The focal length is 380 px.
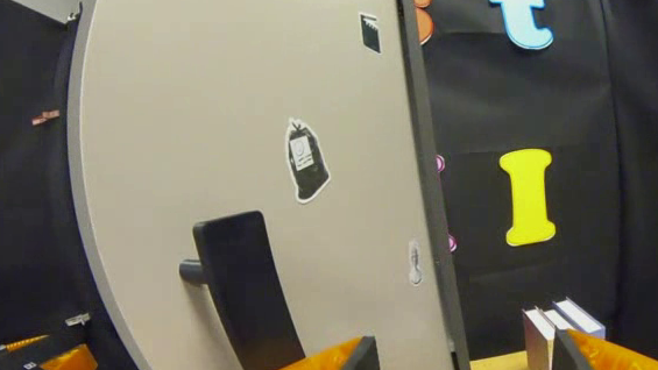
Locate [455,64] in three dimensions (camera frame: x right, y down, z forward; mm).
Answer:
(313, -357, 875)

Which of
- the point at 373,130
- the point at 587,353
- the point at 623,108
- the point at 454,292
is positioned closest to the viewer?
the point at 587,353

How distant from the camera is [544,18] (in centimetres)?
83.7

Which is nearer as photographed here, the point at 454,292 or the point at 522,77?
the point at 454,292

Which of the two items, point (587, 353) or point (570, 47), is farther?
point (570, 47)

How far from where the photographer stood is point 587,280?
2.823 feet

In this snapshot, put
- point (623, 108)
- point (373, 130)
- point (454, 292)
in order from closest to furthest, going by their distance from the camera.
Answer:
point (373, 130)
point (454, 292)
point (623, 108)

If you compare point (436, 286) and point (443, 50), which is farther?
point (443, 50)

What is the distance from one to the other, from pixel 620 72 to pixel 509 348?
0.99 metres

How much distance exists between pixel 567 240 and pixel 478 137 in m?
0.42

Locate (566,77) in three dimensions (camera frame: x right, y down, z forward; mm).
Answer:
(641, -348, 838)

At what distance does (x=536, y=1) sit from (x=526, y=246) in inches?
32.15

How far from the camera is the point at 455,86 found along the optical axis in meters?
0.88

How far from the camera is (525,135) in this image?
0.87 meters

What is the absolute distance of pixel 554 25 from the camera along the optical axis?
834 millimetres

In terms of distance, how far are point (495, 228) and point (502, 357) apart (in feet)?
1.27

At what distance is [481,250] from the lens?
906 millimetres

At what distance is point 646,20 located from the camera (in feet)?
2.00

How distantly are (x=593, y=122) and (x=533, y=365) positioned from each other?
762 mm

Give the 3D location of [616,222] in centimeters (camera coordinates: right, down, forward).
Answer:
(81.5, 13.9, 83.5)

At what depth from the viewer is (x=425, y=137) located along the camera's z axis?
0.37 meters

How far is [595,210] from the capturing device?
84.7 cm

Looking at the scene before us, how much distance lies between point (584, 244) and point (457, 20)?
81.1cm
